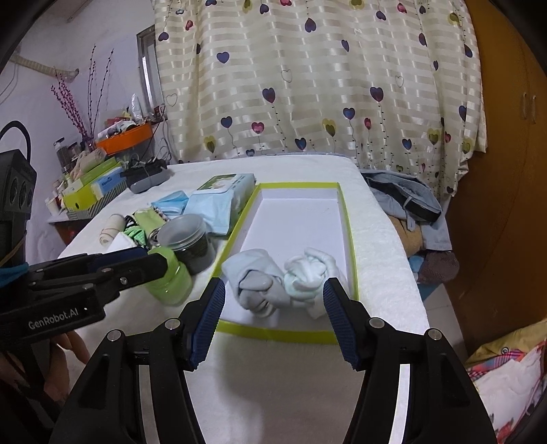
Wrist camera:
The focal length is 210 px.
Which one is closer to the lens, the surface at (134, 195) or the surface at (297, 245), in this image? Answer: surface at (297, 245)
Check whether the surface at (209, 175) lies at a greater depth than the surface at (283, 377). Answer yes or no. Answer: Yes.
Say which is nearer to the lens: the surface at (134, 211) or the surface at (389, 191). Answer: surface at (134, 211)
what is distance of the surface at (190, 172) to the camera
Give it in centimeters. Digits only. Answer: 62.0
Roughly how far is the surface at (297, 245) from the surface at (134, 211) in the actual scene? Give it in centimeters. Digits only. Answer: 43.5
